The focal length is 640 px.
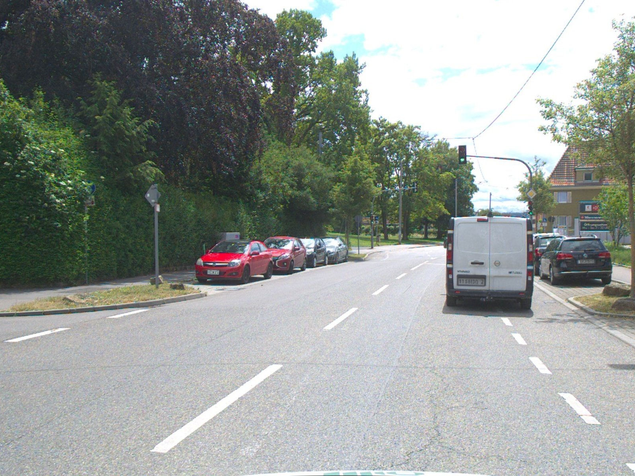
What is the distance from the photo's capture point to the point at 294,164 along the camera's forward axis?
41414 millimetres

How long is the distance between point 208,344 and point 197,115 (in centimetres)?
1850

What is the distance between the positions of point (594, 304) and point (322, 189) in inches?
1173

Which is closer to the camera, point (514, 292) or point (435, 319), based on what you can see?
point (435, 319)

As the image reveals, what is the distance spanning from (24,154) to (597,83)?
15.3 meters

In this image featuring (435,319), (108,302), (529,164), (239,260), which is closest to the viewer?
(435,319)

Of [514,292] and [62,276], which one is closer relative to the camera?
[514,292]

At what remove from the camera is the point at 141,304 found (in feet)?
49.4

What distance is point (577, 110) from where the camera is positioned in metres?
14.8

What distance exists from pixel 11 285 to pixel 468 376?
49.2ft

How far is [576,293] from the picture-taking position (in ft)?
55.4

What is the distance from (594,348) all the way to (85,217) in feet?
51.3

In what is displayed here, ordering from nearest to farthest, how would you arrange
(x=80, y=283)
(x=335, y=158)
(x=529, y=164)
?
(x=80, y=283) → (x=529, y=164) → (x=335, y=158)

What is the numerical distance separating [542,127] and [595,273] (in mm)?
6932

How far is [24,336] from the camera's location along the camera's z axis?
35.6ft

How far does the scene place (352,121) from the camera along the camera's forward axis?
53.8m

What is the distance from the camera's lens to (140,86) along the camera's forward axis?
2356 centimetres

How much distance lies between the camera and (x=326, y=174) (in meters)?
42.4

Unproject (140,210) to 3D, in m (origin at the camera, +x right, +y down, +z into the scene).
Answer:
(-6.29, -0.95, 23.09)

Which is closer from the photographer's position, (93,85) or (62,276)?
(62,276)

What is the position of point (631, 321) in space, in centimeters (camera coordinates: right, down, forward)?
(571, 144, 1147)

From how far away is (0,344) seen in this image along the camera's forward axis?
9.93 m

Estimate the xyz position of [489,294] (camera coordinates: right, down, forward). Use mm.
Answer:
(3568, 1130, 13215)
